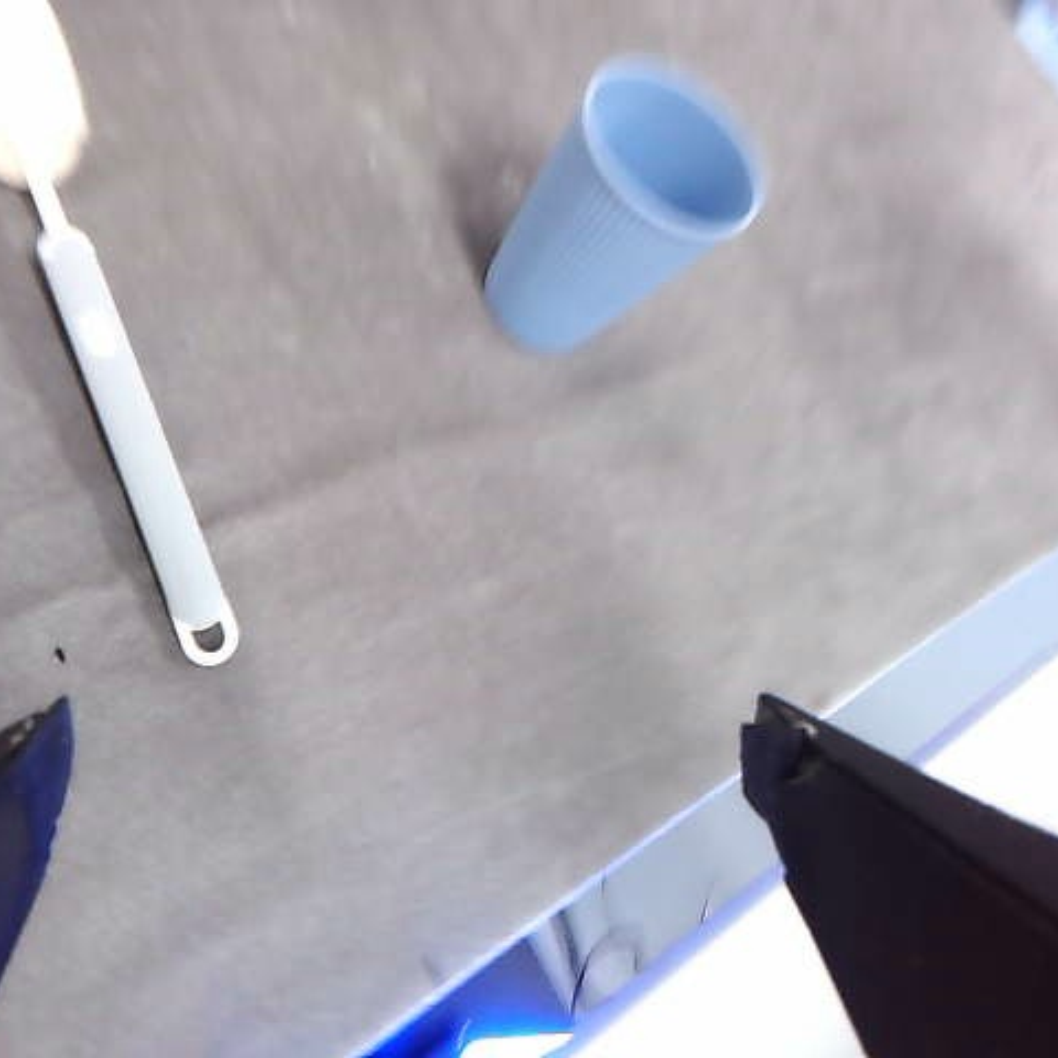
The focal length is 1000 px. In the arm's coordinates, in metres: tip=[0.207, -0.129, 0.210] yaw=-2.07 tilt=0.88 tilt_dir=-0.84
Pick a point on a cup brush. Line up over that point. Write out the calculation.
Cup brush: pixel (109, 378)
Spot straight below the gripper: (161, 901)
Offset right in the image: about -0.039 m
Offset up in the image: about 0.170 m
Image right, in the arm's axes = (cos(yaw), sin(yaw)) = (cos(-2.07), sin(-2.07)) = (-0.479, -0.878)
Image up, in the arm's axes = (-sin(yaw), cos(yaw)) = (0.878, -0.479)
Move = offset right * image right + offset up * image up = -0.039 * (-0.479, -0.878) + 0.170 * (0.878, -0.479) = (0.168, -0.047) m
New position = tip + move = (0.207, -0.129) + (0.168, -0.047) = (0.375, -0.176) m
Distance to move = sqrt(0.168^2 + (-0.047)^2) = 0.174 m
Lined up before the move (within 0.02 m)? 0.174 >= 0.02, so no
